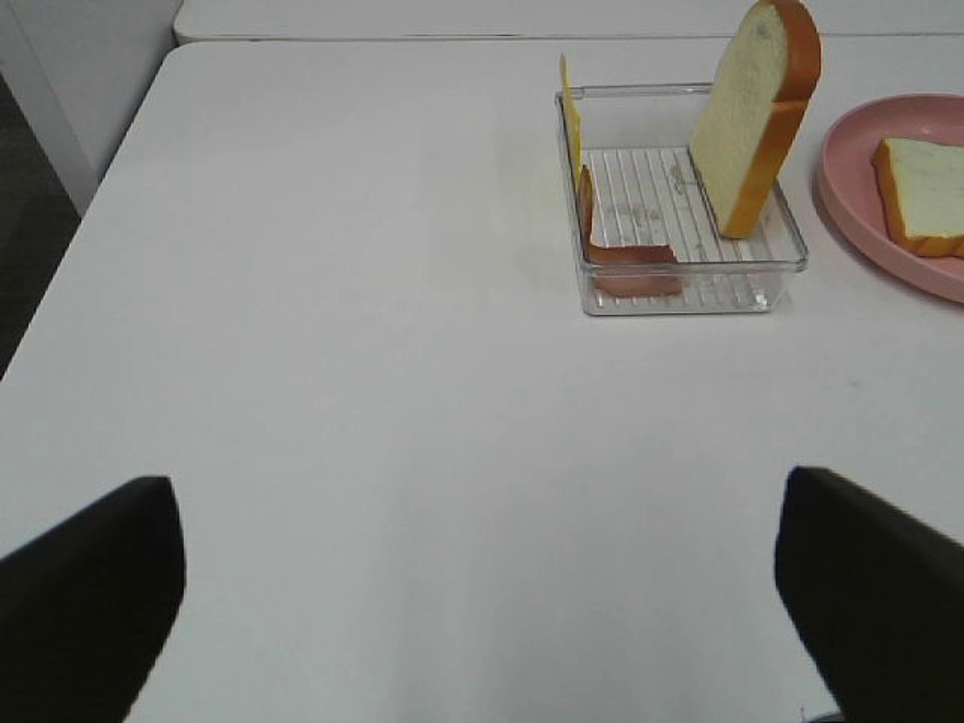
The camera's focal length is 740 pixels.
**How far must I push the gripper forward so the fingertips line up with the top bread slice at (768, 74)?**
Close to 37.1 centimeters.

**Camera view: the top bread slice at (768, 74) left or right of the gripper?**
Right, judging by the image.

